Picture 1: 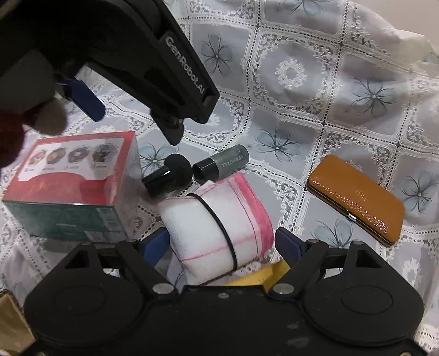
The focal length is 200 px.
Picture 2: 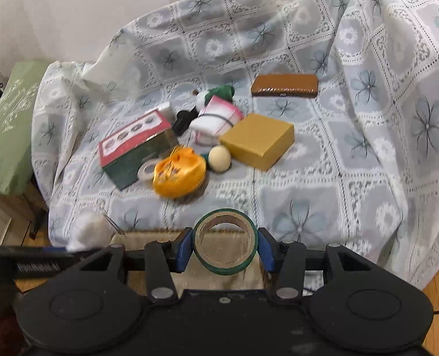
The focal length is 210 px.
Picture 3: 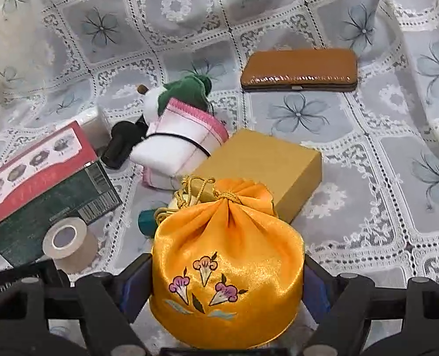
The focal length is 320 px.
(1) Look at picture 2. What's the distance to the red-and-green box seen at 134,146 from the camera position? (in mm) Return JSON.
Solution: {"answer_mm": 323}
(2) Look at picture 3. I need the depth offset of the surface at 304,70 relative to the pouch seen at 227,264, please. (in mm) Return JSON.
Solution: {"answer_mm": 274}
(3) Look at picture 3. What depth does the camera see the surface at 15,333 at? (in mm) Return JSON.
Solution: {"answer_mm": 55}
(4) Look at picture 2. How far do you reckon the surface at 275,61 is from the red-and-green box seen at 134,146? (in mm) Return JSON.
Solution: {"answer_mm": 371}
